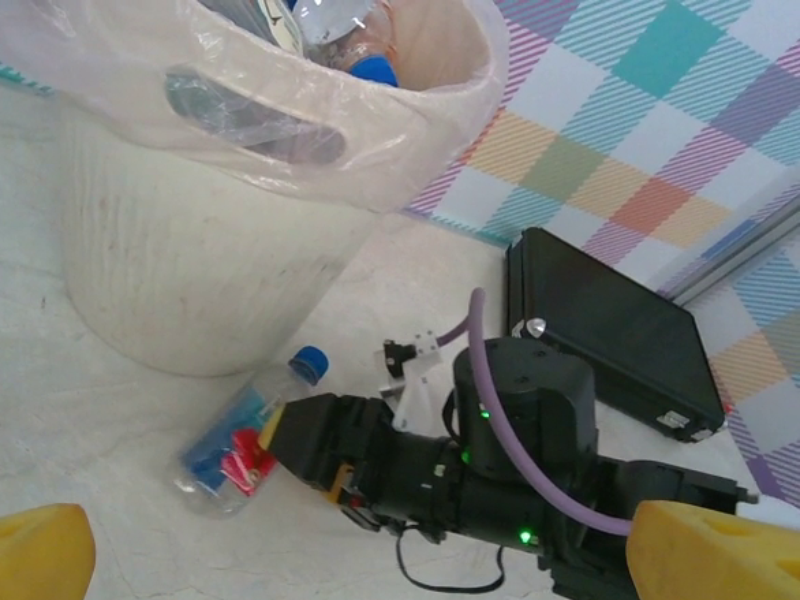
Query: To look directly at the bottle seen at (234, 443), should a person sharing the camera's viewpoint turn left or right?
Result: left
Query: Which thirds line could the bottle seen at (234, 443) reach without crossing the centre of the frame: left or right?
Result: left
